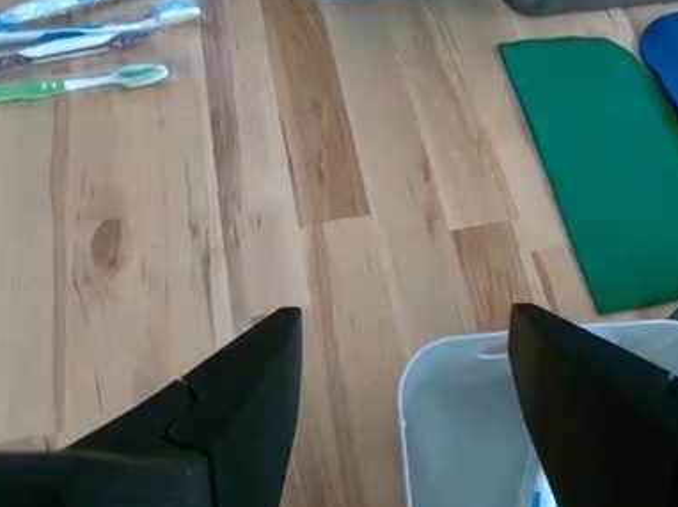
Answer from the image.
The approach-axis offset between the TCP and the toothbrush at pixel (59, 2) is 32.5 cm.
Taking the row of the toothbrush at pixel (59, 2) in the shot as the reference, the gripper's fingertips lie below it.
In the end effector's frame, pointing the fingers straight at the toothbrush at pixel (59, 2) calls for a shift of 21.9 cm to the left and 6.2 cm up.
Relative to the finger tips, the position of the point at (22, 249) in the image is higher.
